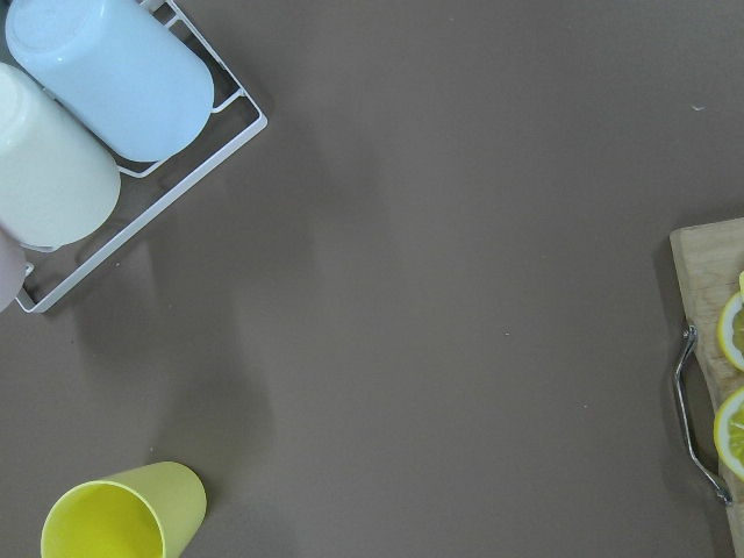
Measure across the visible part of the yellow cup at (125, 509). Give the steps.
Physical span ≈ 9.3 cm
Endpoints: (51, 509), (205, 509)
Apparent span = 205 - 51 = 154 px
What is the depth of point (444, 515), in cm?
36.4
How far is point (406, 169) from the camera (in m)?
0.384
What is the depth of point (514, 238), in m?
0.373
